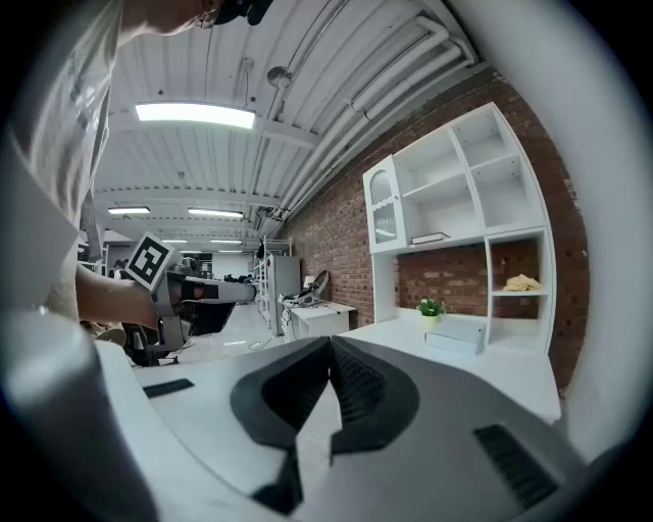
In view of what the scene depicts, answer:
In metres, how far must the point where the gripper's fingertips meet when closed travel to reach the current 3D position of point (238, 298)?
0.162

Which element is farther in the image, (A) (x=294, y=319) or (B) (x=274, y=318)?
(B) (x=274, y=318)

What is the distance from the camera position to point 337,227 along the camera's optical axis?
6.547 ft

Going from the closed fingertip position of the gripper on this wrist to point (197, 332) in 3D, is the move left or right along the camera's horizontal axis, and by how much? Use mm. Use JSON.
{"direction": "left", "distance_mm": 212}

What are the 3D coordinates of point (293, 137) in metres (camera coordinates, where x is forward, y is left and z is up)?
(1.489, 0.431, 1.434)

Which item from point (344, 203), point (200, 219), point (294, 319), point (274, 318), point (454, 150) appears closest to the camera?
point (454, 150)

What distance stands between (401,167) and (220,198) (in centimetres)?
332.7

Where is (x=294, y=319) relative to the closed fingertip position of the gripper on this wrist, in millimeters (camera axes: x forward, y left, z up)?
(1566, 405, -622)

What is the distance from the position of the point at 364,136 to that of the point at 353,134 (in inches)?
5.08

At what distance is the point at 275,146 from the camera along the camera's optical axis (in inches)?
71.07

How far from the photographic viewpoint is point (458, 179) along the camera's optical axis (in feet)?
2.004

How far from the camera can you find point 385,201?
0.960 meters

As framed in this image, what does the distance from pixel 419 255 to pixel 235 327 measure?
143.25 inches

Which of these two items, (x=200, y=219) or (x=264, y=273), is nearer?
(x=264, y=273)

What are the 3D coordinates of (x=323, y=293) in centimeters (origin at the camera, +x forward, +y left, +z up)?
(228.5, 9.8, -49.1)

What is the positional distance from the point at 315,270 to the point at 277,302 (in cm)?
96.7

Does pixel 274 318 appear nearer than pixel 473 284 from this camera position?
No

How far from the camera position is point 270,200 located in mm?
3218

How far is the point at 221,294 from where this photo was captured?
191 mm

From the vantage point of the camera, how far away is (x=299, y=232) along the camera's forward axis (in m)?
3.168

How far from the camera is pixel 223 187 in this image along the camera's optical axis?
8.442 feet

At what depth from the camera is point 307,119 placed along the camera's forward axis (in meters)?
1.416

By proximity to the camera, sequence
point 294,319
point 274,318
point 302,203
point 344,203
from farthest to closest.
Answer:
point 302,203, point 274,318, point 344,203, point 294,319

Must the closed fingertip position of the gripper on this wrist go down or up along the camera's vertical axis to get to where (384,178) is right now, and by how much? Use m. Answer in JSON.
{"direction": "up", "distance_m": 0.613}

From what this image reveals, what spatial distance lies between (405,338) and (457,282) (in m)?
0.504

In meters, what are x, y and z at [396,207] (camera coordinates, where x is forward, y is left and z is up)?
(0.885, -0.406, 0.328)

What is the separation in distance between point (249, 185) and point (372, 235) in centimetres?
273.5
